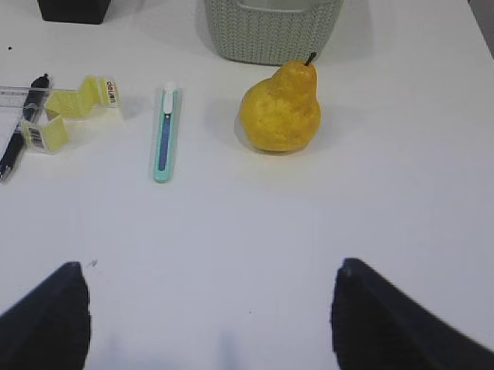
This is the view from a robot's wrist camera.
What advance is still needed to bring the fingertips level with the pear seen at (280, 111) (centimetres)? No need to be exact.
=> 29 cm forward.
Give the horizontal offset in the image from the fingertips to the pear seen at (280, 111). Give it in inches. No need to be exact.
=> Around 3 in right.
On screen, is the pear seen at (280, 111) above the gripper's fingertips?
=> Yes.
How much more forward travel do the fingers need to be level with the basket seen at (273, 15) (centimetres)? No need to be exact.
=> The basket seen at (273, 15) is 39 cm ahead.
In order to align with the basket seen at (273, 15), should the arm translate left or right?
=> Pretty sure it's right.
